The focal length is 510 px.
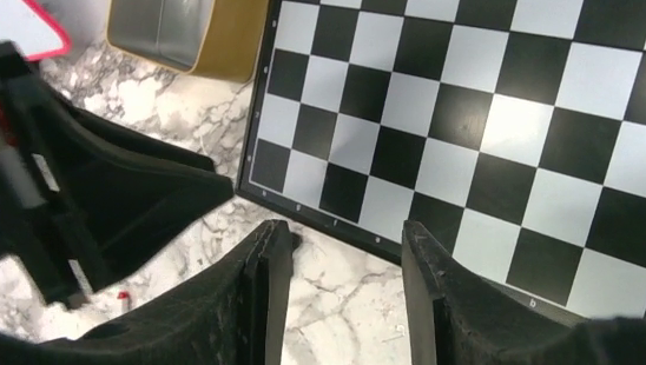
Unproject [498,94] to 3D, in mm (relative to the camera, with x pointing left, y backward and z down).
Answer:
(-92, -260, -46)

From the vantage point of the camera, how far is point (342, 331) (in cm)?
35.0

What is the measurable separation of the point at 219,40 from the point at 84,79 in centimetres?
24.2

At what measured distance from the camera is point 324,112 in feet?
1.074

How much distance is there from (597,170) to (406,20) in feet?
0.434

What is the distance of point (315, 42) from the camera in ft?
1.078

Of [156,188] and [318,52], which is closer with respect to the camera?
[156,188]

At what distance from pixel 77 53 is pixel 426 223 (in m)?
0.420

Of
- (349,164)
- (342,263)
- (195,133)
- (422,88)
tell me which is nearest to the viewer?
(422,88)

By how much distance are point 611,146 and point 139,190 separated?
0.721 feet

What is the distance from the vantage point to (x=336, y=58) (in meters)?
0.320

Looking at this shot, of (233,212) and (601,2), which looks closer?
(601,2)

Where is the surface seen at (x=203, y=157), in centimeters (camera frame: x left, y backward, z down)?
(6.6, -29.3, -1.4)

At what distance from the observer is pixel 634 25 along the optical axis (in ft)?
0.720

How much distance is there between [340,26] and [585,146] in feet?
0.532

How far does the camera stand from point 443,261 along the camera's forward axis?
4.17 inches

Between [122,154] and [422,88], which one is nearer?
[122,154]

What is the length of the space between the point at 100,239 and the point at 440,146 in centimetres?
17.6

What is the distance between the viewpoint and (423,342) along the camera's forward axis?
95mm

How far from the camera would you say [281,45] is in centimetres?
34.6

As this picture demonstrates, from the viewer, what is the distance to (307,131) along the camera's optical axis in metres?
0.337

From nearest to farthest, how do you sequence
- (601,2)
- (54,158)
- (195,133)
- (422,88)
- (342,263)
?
1. (54,158)
2. (601,2)
3. (422,88)
4. (342,263)
5. (195,133)

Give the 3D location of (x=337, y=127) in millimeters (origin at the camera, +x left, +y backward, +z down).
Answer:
(-10, -322, -35)
